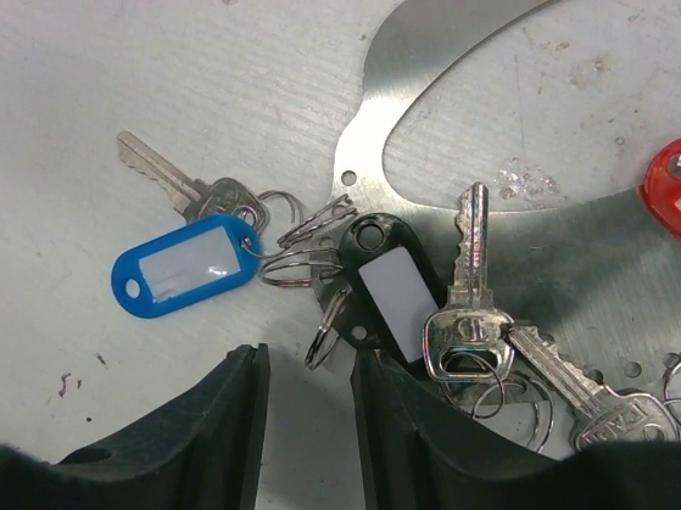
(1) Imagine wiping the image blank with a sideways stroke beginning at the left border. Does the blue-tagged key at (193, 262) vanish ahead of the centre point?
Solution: yes
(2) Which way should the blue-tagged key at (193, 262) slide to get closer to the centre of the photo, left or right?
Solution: right
